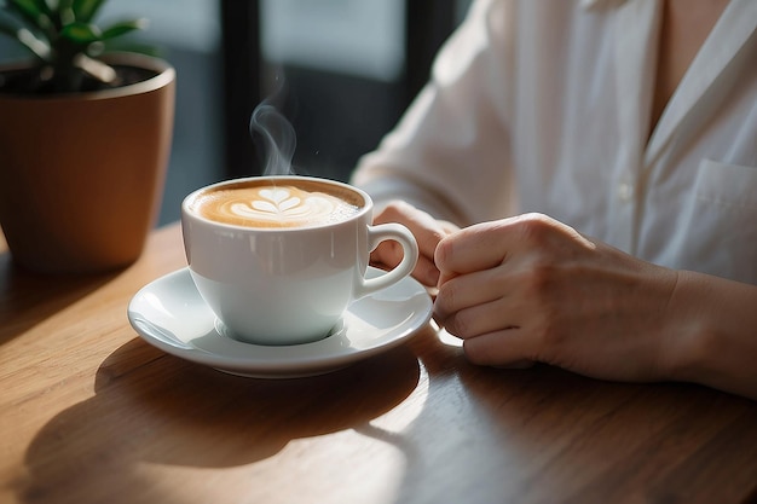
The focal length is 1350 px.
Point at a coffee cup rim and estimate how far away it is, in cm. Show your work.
Position in the image: (264, 178)
Endpoints: (181, 204), (373, 202)
Size in pixels = sqrt((373 - 181)^2 + (204 - 202)^2) = 192 px
Real size: about 9.8 cm
Depth = focal length * real size / size in pixels = 1350 * 9.8 / 192 = 68.9 cm
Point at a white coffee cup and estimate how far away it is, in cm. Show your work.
Position in the image: (285, 254)
Endpoints: (186, 252), (416, 256)
Size in pixels = sqrt((416 - 186)^2 + (256 - 252)^2) = 230 px
Real size: about 11.4 cm
Depth = focal length * real size / size in pixels = 1350 * 11.4 / 230 = 66.9 cm
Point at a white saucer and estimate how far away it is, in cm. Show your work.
Position in the image: (218, 351)
Endpoints: (133, 326), (421, 326)
Size in pixels = 421 - 133 = 288 px
Real size: about 14.7 cm
Depth = focal length * real size / size in pixels = 1350 * 14.7 / 288 = 68.9 cm
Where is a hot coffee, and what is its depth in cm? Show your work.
Position in the image: (276, 204)
Endpoints: (189, 204), (363, 204)
Size in pixels = 363 - 189 = 174 px
Real size: about 9.0 cm
Depth = focal length * real size / size in pixels = 1350 * 9.0 / 174 = 69.8 cm
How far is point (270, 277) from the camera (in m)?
0.655
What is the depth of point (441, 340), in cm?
71.6
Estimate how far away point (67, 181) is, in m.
0.792
